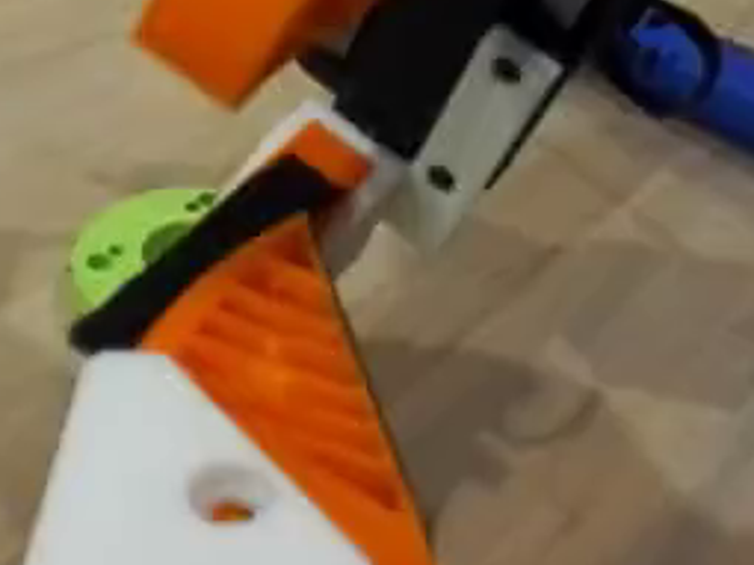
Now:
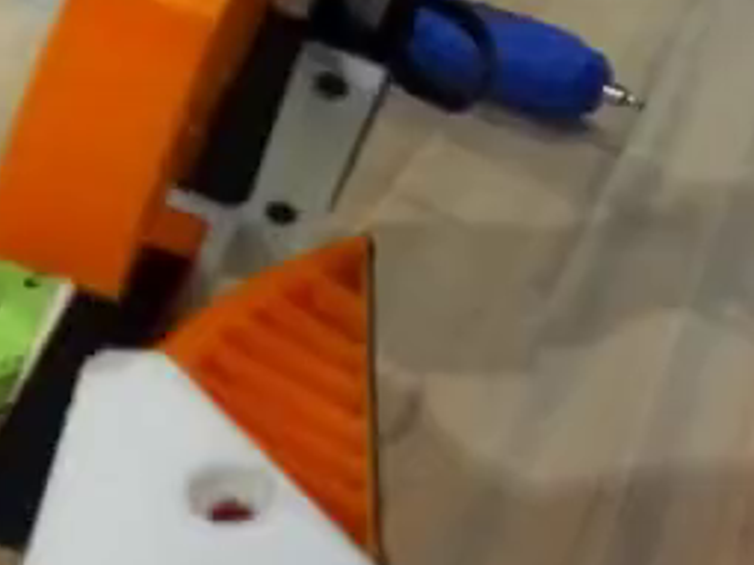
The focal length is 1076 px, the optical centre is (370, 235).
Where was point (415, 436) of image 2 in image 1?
[615, 455]
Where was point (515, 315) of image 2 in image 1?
[731, 353]
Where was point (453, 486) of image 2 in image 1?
[648, 511]
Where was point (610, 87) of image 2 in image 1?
out of view
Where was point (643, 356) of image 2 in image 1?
out of view
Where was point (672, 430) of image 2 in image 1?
out of view
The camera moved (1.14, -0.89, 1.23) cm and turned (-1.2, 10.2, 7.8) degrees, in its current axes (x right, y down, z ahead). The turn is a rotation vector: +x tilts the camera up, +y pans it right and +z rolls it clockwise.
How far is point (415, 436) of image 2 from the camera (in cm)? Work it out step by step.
Same point in image 1: (615, 455)
Lens distortion: small
With the camera's turn undone = (615, 455) rotated by (1.2, -10.2, -7.8) degrees = (444, 405)
Shift in y = 405 - 436 = -31 px
Pixels from centre = 405 - 235 = 170 px
Depth = (focal length · move down - pixels from centre · move ahead) / shift = (1076 · (-0.89) - 170 · 1.23) / (-31) = (-957.64 - 209.1) / (-31) = -1166.74 / (-31) = 37.6 cm
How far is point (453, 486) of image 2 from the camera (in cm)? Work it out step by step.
Same point in image 1: (648, 511)
Lens distortion: small
With the camera's turn undone = (648, 511) rotated by (1.2, -10.2, -7.8) degrees = (482, 453)
Shift in y = 453 - 486 = -33 px
Pixels from centre = 453 - 235 = 218 px
Depth = (focal length · move down - pixels from centre · move ahead) / shift = (1076 · (-0.89) - 218 · 1.23) / (-33) = (-957.64 - 268.14) / (-33) = -1225.78 / (-33) = 37.1 cm
